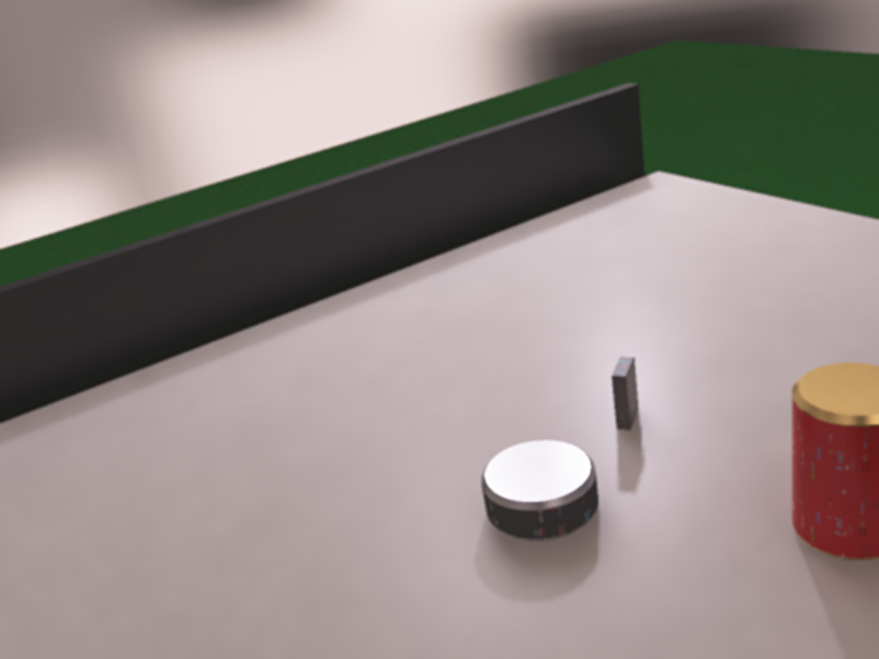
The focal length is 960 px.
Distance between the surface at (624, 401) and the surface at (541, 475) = 12.6 centimeters
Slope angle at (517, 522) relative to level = 90°
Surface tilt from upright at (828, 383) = 90°
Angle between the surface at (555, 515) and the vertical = 0°
